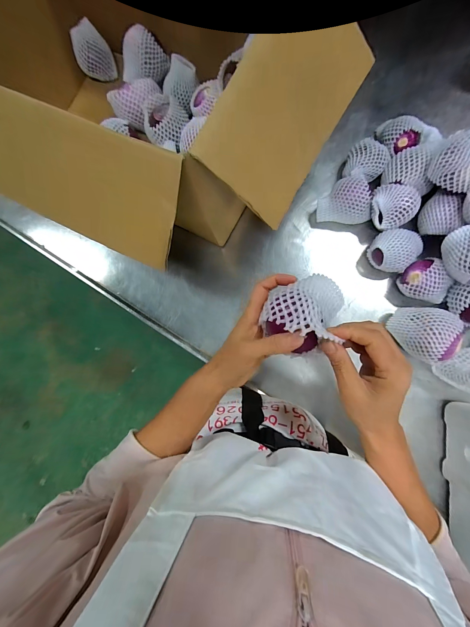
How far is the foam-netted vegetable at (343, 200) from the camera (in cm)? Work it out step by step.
Edge pixels: (317, 201), (371, 201)
Physical size ≈ 10.2 cm
Apparent size = 371 - 317 = 54 px
Focal length ≈ 270 px
Depth = focal length · physical size / apparent size = 270 · 10.2 / 54 = 51.0 cm
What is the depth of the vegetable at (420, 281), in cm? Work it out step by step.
Edge pixels: (395, 281), (452, 281)
Physical size ≈ 10.1 cm
Apparent size = 452 - 395 = 57 px
Depth = focal length · physical size / apparent size = 270 · 10.1 / 57 = 47.8 cm
